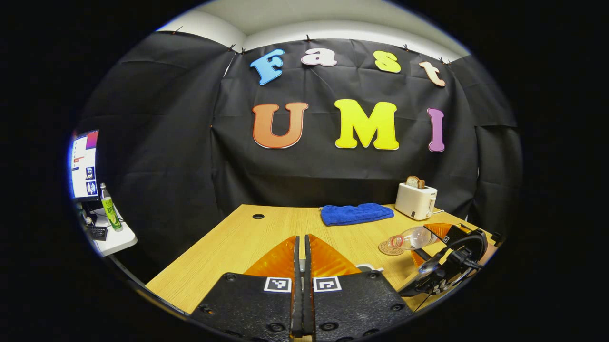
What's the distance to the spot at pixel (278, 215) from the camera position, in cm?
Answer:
roughly 63.2 centimeters
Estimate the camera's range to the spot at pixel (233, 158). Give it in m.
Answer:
roughly 0.751 meters
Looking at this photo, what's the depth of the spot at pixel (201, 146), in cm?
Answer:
roughly 66.8 centimeters
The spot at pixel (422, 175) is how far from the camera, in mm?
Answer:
roughly 657 millimeters
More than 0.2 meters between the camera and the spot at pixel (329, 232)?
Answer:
yes
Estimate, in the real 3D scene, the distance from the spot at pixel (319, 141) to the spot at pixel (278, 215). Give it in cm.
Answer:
roughly 44.1 centimeters
